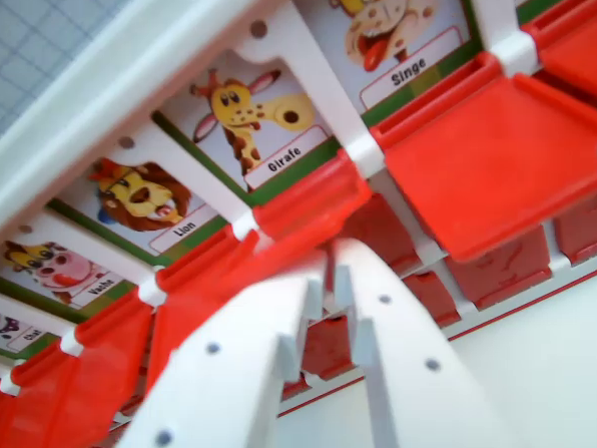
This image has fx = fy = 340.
[request] Where along the depth axis is the cow card at (56, 271), counting from the camera? Answer in a sentence.
[reply] Along the camera's viewing axis, the cow card at (56, 271) is 88 mm out.
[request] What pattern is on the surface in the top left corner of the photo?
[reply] It has a grid of thin lines forming small squares.
[request] depth from camera for the lion card at (146, 200)
Answer in a sentence.
[reply] The range from the camera to the lion card at (146, 200) is 79 mm.
[request] Let me know the depth of the giraffe card at (255, 120). Answer in a sentence.
[reply] The giraffe card at (255, 120) is at a depth of 70 mm.
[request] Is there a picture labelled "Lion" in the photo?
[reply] Yes, there is a picture labelled "Lion".
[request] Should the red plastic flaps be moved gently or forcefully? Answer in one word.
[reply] Gently
[request] distance from the monkey card at (392, 30) to the spot at (281, 71)? Answer in a sentence.
[reply] From the monkey card at (392, 30) to the spot at (281, 71) it is 21 mm.
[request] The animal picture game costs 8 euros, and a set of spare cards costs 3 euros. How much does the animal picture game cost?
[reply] 8 euros
